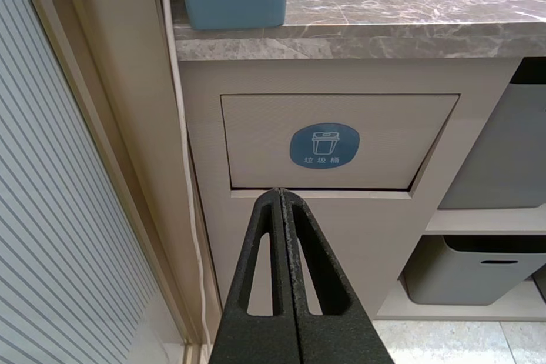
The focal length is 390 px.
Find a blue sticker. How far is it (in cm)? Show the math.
Location: (323, 143)
Edge pixels: (290, 145), (358, 145)
Apparent size = 358 - 290 = 68 px
Actual size ≈ 10.0 cm
Depth = focal length · actual size / apparent size = 390 · 10.0 / 68 = 57.4 cm
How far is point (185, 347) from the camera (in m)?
0.958
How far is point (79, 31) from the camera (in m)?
0.355
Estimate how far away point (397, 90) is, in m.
0.477
